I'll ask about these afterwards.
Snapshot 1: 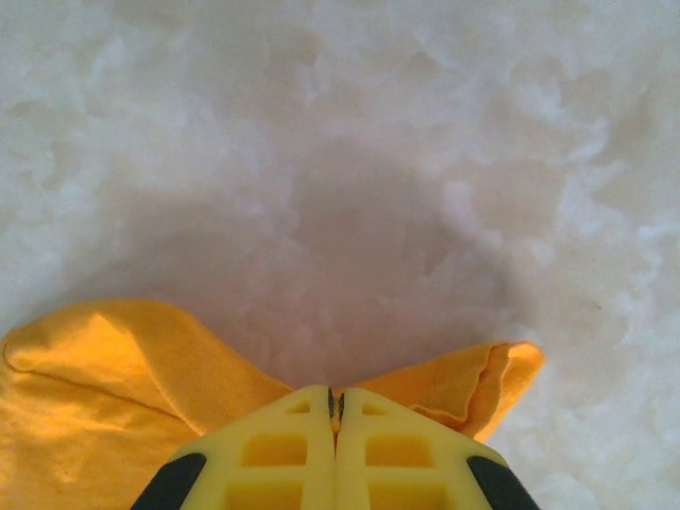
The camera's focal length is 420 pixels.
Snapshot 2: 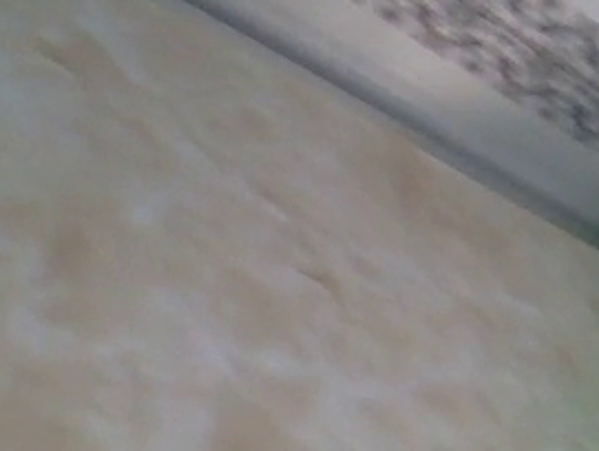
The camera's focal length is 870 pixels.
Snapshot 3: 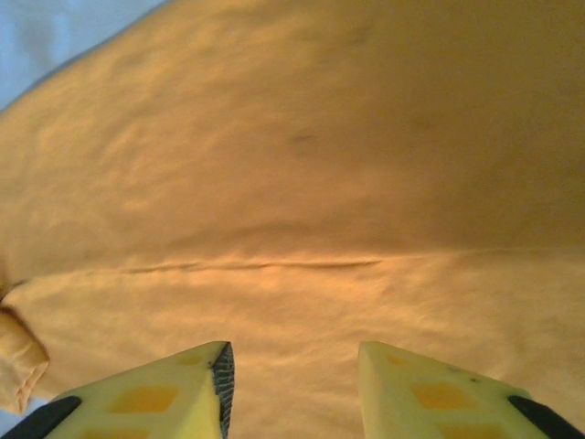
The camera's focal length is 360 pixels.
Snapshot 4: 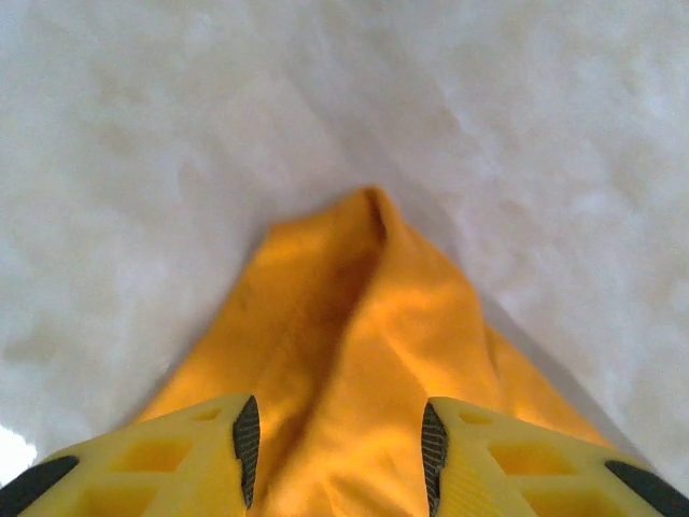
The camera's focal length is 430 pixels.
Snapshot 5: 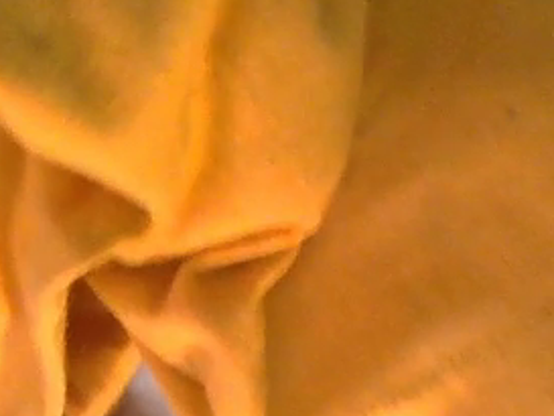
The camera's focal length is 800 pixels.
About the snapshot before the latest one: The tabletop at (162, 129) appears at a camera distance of 12.4 centimeters.
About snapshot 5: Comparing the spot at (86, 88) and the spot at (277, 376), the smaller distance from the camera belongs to the spot at (86, 88).
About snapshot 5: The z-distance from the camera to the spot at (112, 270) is 16.5 centimeters.
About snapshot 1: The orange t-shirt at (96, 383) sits 17.2 centimeters from the camera.
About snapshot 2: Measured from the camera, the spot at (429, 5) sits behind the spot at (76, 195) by 9.9 centimeters.
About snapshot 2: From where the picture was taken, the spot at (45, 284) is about 35.2 centimeters away.
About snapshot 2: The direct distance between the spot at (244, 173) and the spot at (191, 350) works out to 10.1 centimeters.
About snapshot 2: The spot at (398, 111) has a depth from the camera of 52.1 centimeters.
